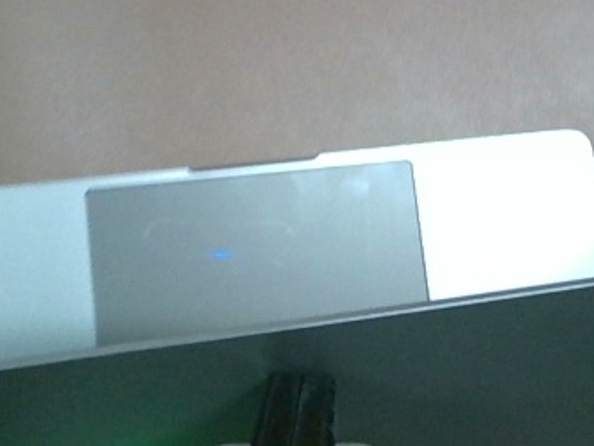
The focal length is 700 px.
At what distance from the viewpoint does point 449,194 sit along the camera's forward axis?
0.30 meters

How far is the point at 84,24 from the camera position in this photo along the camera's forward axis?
0.953 feet

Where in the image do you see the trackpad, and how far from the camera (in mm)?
(253, 257), 287 mm

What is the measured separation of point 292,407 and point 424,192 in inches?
6.49

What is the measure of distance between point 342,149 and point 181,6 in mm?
93

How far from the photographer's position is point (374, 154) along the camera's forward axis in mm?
298

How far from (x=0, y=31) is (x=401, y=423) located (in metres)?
0.22

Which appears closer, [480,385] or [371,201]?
[480,385]

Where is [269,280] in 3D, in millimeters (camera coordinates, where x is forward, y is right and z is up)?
(288, -11, -23)

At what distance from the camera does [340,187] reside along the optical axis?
0.959 feet

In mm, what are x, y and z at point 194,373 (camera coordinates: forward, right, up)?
(167, -24, -34)

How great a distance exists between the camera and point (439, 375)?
175 millimetres

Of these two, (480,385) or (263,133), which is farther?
(263,133)

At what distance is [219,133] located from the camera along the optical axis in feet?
0.96

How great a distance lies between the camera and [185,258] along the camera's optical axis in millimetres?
285

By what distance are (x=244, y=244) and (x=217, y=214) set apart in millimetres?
17

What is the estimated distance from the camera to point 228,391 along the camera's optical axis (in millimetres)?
170

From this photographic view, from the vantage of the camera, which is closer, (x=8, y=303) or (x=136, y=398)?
(x=136, y=398)
